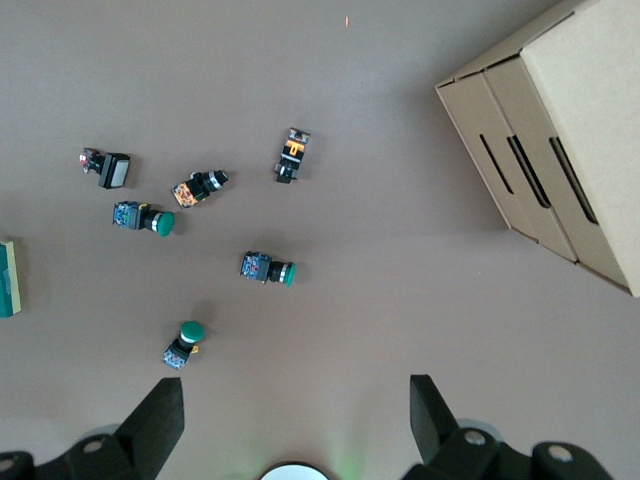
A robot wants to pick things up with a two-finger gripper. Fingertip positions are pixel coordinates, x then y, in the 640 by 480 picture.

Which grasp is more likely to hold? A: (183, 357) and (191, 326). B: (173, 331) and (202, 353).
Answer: B

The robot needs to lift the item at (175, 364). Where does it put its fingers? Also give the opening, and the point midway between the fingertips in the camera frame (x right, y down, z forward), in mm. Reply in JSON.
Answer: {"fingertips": [[171, 332], [202, 351]], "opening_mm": 60, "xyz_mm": [-224, 167, 639]}

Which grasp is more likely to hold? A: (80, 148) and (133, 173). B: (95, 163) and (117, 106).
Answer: A

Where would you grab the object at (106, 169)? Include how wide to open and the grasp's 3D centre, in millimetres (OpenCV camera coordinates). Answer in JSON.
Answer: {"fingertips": [[110, 192], [113, 144]], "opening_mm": 71, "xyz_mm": [-307, -106, 560]}

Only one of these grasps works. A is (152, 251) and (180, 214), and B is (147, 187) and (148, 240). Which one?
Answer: B

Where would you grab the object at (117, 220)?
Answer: [[145, 233], [151, 198]]

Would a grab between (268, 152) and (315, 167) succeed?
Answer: Yes

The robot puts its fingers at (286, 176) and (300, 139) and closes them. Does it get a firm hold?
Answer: No

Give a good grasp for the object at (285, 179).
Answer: [[276, 151], [308, 163]]

